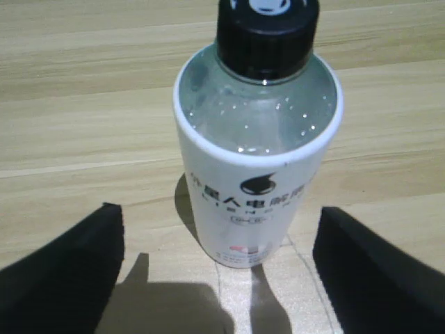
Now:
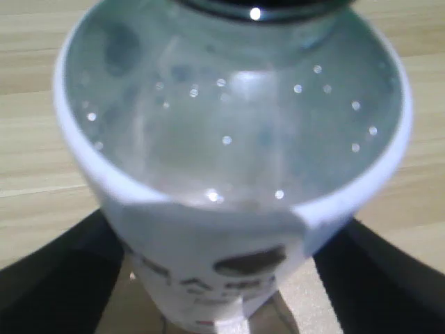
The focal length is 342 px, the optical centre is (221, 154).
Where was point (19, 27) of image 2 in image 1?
[100, 40]
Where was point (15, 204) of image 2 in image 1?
[108, 173]
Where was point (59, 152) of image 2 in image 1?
[136, 137]
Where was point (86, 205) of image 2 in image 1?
[157, 175]
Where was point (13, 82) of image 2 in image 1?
[99, 84]
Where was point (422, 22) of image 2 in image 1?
[433, 30]
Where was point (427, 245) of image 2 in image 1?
[417, 212]
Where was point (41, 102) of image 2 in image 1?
[120, 99]
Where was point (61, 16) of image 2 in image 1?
[131, 31]
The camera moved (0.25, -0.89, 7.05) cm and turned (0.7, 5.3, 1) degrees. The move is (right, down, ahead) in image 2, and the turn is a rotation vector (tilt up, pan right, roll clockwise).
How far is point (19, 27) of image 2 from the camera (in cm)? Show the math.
Same point in image 1: (100, 40)
Lens distortion: small
With the camera's turn undone = (100, 40) rotated by (-0.7, -5.3, -1) degrees = (62, 43)
Disparity in x = 62 - 19 = 43 px
Pixels from centre = 62 - 221 = -159 px
Depth = (focal length × move right - pixels from centre × move ahead) / disparity = (342 × 0.25 - (-159) × 7.05) / 43 = (85.5 - (-1120.95)) / 43 = 1206.45 / 43 = 28.1 cm
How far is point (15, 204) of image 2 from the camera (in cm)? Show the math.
Same point in image 1: (108, 173)
Lens distortion: small
With the camera's turn undone = (108, 173) rotated by (-0.7, -5.3, -1) degrees = (72, 180)
Disparity in x = 72 - 15 = 57 px
Pixels from centre = 72 - 221 = -149 px
Depth = (focal length × move right - pixels from centre × move ahead) / disparity = (342 × 0.25 - (-149) × 7.05) / 57 = (85.5 - (-1050.45)) / 57 = 1135.95 / 57 = 19.9 cm
